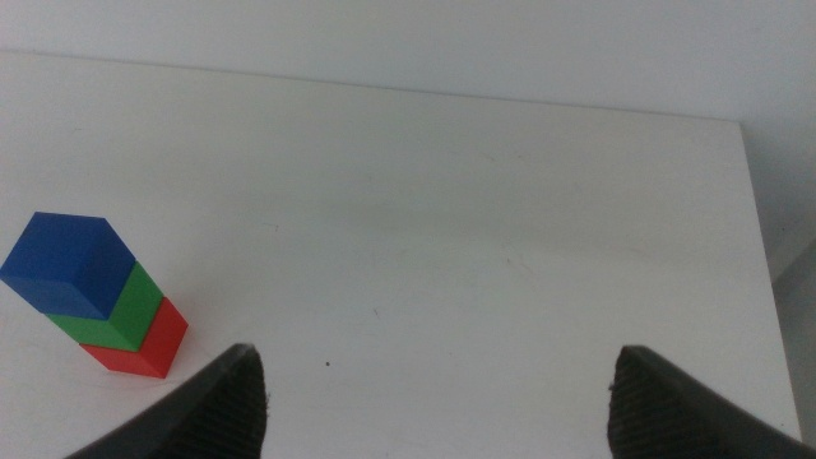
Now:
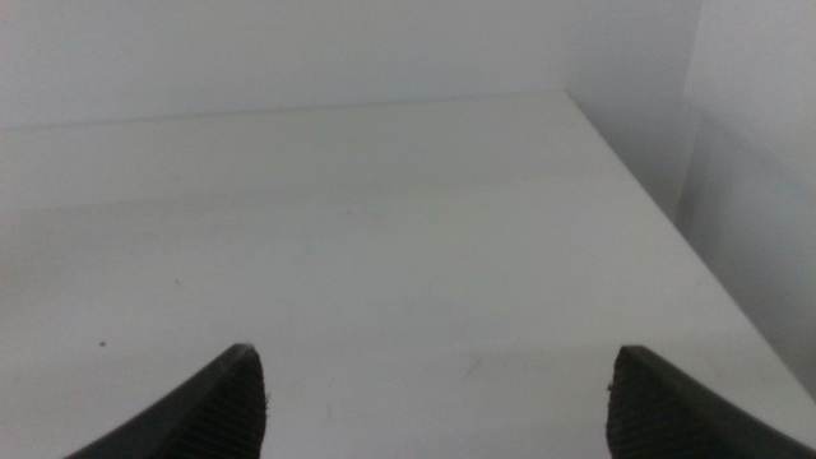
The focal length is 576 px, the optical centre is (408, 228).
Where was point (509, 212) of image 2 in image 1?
[649, 297]
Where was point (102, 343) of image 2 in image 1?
[326, 366]
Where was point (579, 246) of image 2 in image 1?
[701, 356]
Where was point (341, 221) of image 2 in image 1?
[502, 274]
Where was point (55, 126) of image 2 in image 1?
[264, 84]
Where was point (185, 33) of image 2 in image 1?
[385, 24]
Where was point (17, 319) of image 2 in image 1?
[265, 326]
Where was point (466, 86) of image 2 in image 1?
[643, 102]
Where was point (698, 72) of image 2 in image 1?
out of view
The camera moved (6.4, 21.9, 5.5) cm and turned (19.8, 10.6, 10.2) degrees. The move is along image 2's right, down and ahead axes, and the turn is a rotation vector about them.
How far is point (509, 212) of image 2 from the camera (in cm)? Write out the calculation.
Same point in image 1: (649, 297)
Lens distortion: small
With the camera's turn undone = (649, 297) rotated by (-19.8, -10.6, -10.2) degrees = (574, 466)
Disparity in y = 466 − 212 = 254 px
Pixels from centre = 466 − 228 = 238 px
Depth = (focal length × move down − pixels from centre × move ahead) / disparity = (576 × 21.9 − 238 × 5.5) / 254 = (12614.4 − 1309) / 254 = 11305.4 / 254 = 44.5 cm
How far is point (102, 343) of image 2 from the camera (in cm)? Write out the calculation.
Same point in image 1: (326, 366)
Lens distortion: small
With the camera's turn undone = (326, 366) rotated by (-19.8, -10.6, -10.2) degrees = (241, 646)
Disparity in y = 646 − 343 = 303 px
Pixels from centre = 646 − 228 = 418 px
Depth = (focal length × move down − pixels from centre × move ahead) / disparity = (576 × 21.9 − 418 × 5.5) / 303 = (12614.4 − 2299) / 303 = 10315.4 / 303 = 34.0 cm
